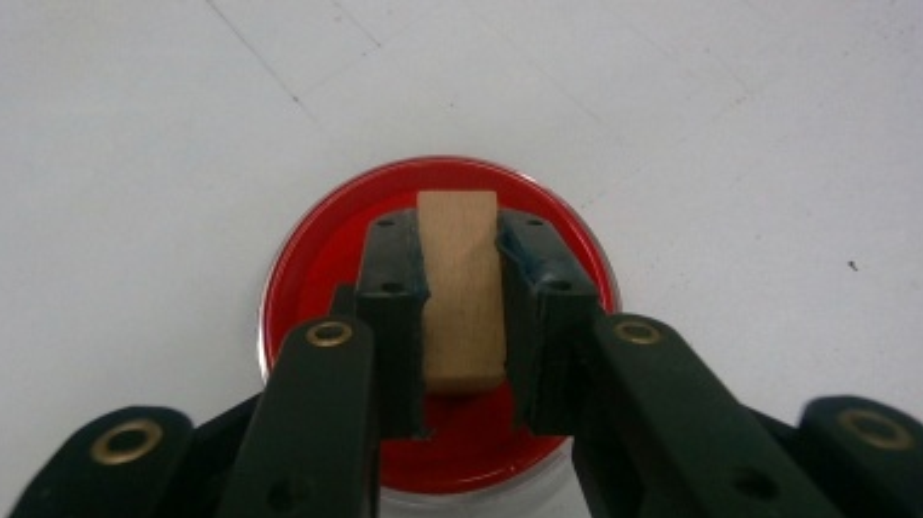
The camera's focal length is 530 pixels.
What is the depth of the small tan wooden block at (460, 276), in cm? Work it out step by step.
Actual span ≈ 4.0 cm
Opposite edges: (457, 193), (466, 393)
Span in pixels = √((466 - 457)² + (393 - 193)²) = 200 px
Depth = focal length · actual span / span in pixels = 530 · 4.0 / 200 = 10.6 cm
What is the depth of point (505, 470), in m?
0.104
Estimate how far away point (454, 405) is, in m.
0.104
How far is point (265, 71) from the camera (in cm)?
15.9
